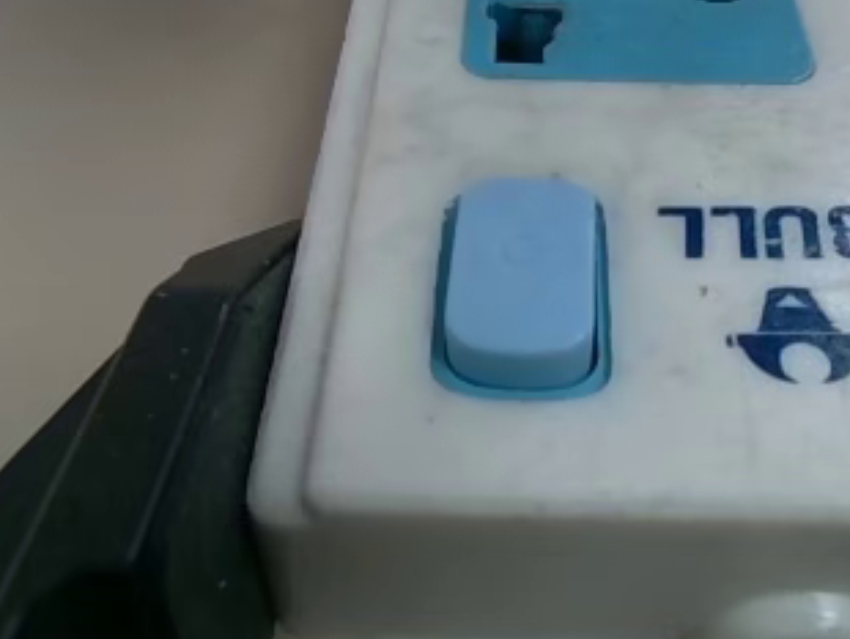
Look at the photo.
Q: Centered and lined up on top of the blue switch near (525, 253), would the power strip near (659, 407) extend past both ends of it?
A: yes
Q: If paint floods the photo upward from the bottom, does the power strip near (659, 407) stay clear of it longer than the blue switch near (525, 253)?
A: no
